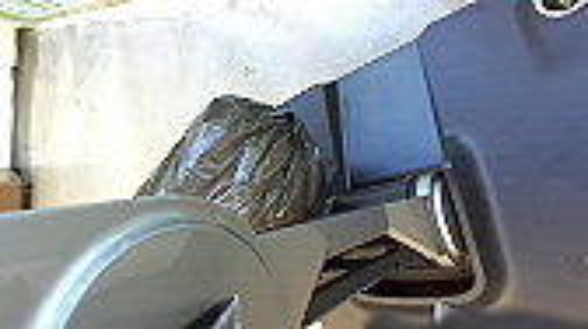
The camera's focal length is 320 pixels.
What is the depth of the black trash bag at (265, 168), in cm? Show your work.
True size ≈ 19.5 cm
Edges: (178, 142), (323, 185)
Apparent size = sqrt((323 - 178)^2 + (185 - 142)^2) = 151 px
Distance from the camera = focal length * true size / apparent size = 320 * 19.5 / 151 = 41.3 cm
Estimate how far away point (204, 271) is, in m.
0.14
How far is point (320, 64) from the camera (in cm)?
94.2
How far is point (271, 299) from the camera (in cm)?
18.2
